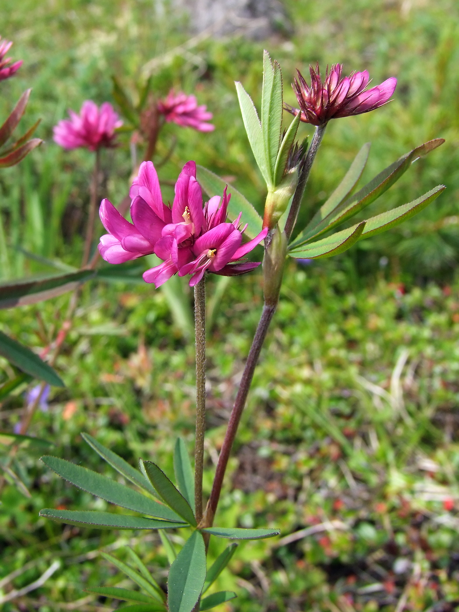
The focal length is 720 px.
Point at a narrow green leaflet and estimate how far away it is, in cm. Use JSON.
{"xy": [369, 191], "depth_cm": 16.4}
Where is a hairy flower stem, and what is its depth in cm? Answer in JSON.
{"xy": [200, 396], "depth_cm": 15.3}
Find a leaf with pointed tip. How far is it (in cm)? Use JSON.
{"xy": [109, 489], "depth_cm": 16.1}
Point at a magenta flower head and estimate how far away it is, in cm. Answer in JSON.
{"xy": [175, 230], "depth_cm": 14.5}
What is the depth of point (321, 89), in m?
0.154
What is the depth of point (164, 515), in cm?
16.3
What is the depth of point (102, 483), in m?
0.161
